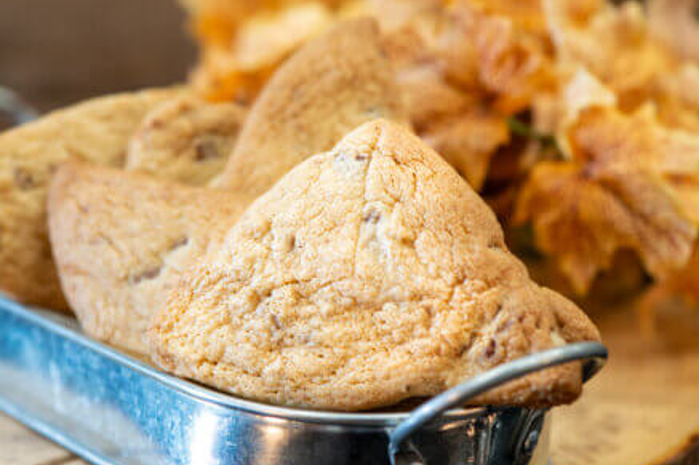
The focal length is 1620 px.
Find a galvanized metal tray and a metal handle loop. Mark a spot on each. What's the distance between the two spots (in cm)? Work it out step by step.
Galvanized metal tray: at (218, 427), depth ≈ 43.9 cm
Metal handle loop: at (469, 392), depth ≈ 40.3 cm
Difference in the image plane ≈ 6.5 cm
Depth difference = 43.9 − 40.3 = 3.6 cm
Distance = √(difference in the image plane² + depth difference²) = √(6.5² + 3.6²) = 7.4 cm
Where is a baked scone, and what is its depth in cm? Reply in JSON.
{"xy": [365, 290], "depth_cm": 43.1}
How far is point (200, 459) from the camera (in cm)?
44.7
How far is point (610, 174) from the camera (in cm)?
54.5
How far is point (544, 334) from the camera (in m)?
0.423
